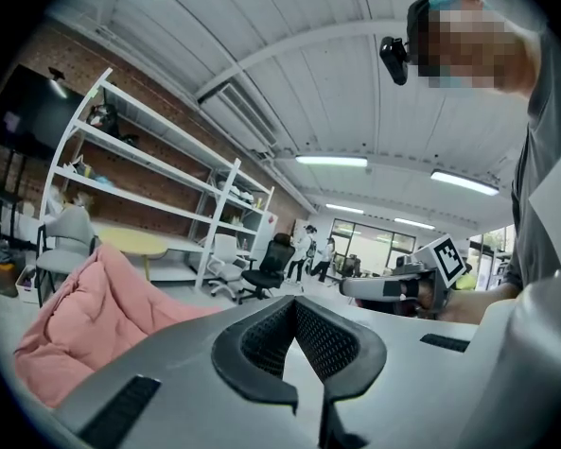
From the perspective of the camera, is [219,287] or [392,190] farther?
[392,190]

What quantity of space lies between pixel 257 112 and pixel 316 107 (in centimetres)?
90.0

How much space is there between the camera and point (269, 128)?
2.213 meters

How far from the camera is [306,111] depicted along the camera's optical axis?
1.690m

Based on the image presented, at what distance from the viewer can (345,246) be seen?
5412 mm

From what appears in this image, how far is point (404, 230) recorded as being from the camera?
443.0cm

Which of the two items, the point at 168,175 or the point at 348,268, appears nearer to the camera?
the point at 168,175

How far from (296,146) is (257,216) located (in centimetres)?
160.7

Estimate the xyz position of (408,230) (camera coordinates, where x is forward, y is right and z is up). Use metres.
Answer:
(4.358, 4.933, -0.213)

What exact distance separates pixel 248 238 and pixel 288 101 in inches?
95.93

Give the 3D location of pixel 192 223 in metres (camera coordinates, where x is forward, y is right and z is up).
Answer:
(2.222, -1.480, 0.018)

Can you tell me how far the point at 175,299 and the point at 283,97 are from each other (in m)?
2.923

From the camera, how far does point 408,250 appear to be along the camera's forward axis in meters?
4.248

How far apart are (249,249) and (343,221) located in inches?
174.38

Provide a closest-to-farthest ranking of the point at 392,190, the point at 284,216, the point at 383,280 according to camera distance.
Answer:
the point at 383,280 → the point at 392,190 → the point at 284,216

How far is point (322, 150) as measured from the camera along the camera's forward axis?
2478 mm

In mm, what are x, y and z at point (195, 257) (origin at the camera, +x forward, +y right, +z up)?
(2311, -1506, -579)

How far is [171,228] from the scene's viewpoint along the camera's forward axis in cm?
196.0

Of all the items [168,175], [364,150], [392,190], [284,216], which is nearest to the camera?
[168,175]

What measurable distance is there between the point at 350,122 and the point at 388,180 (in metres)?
1.652

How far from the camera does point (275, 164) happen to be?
11.554 ft

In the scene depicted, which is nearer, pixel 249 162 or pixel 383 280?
pixel 383 280

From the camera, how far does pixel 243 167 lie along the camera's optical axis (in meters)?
2.903
